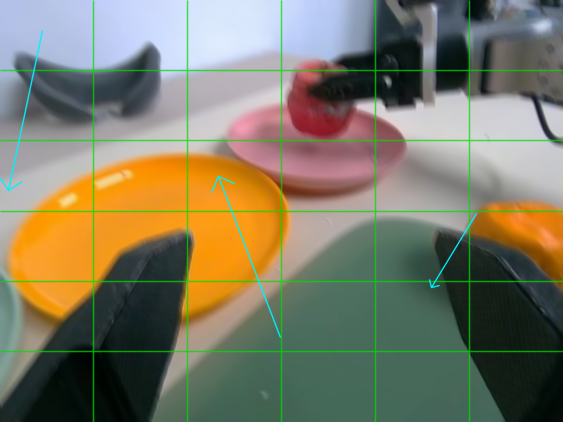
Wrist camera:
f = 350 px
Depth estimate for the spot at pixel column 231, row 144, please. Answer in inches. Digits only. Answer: 14.2
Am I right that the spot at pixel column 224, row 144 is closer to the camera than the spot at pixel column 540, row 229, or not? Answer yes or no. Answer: No.
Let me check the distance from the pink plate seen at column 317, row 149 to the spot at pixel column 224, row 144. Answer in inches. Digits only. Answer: 4.3
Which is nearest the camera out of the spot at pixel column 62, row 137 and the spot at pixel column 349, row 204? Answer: spot at pixel column 349, row 204
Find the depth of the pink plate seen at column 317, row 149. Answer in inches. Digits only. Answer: 14.9
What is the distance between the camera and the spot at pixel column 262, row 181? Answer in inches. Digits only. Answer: 11.9
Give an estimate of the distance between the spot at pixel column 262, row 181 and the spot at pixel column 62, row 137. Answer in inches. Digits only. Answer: 11.1
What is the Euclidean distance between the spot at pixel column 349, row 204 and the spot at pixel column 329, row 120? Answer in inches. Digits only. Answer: 3.5
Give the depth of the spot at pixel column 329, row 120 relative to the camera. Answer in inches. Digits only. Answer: 13.4
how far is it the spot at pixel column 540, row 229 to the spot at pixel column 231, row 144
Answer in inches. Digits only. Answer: 10.7
